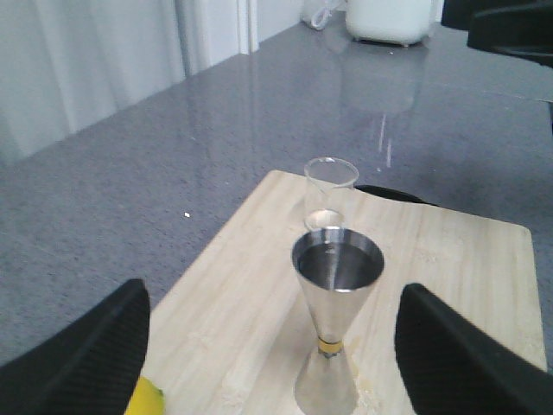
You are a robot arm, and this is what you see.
Input: Check whether the lemon at pixel <147, 401> sits less than 7 centimeters away from the jaw tips.
A) Yes
B) No
Output: B
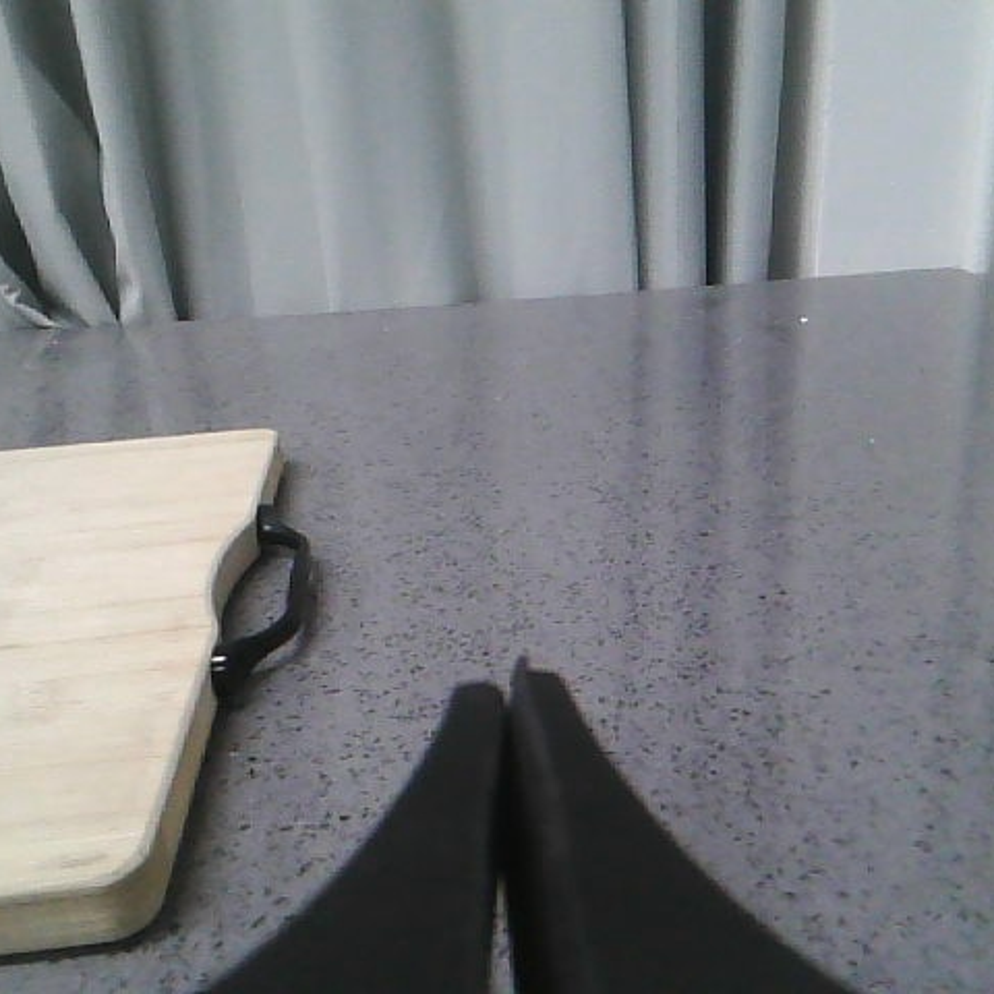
Input: Check whether the black handle at pixel <235, 657> sits less than 40 centimeters away from the jaw tips.
A) Yes
B) No
Output: A
